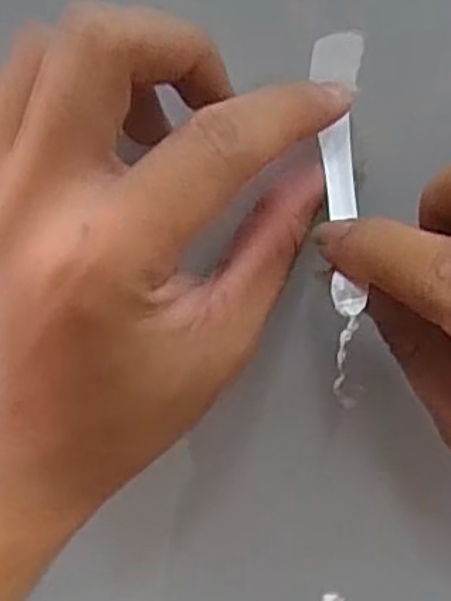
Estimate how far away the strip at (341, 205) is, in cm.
22.6
